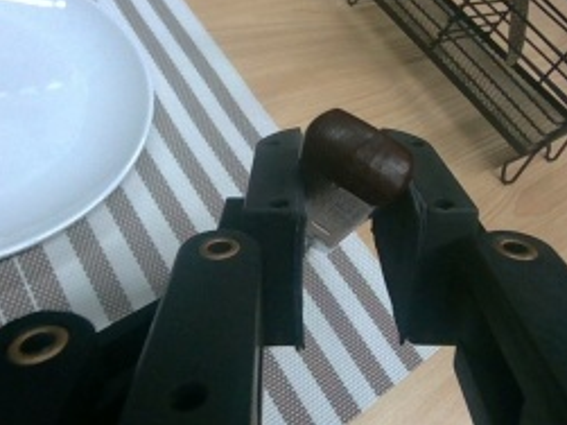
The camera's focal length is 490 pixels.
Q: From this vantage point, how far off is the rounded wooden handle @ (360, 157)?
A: That's 84 millimetres.
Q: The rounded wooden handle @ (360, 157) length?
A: About 19 millimetres, I think.
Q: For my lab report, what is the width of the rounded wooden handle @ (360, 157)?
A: Around 11 millimetres across.
